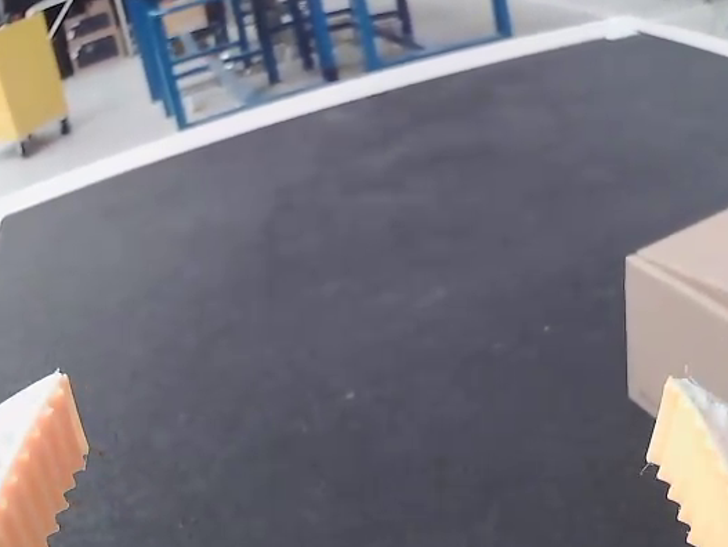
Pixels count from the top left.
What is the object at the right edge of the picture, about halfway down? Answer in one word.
Box

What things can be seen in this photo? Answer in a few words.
A cardboard box, two gripper fingers, blue frames and a yellow wheeled cabinet.

How far is the surface at <539, 368> from me, looking through this camera? Roughly is fine.
44 cm

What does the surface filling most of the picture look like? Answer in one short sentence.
It is a flat, dark grey surface with a white border.

